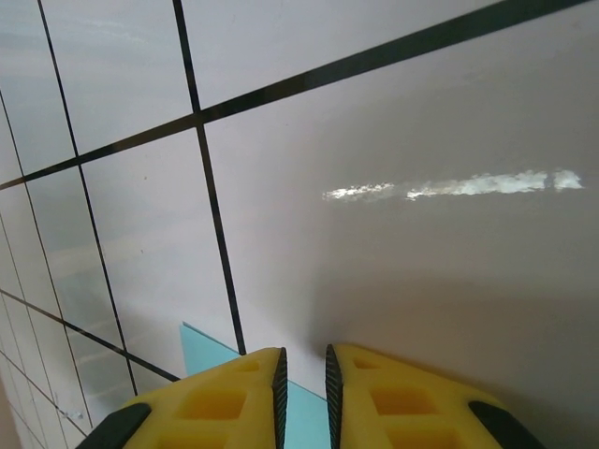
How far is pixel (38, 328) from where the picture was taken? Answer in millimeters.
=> 311 millimeters.
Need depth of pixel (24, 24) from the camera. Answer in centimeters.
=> 17.6 centimeters.
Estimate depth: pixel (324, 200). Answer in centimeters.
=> 8.5 centimeters.
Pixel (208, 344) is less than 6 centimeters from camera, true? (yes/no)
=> No.
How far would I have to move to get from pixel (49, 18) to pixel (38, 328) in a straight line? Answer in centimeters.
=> 25.9 centimeters.
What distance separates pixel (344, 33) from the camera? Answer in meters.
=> 0.072 meters.
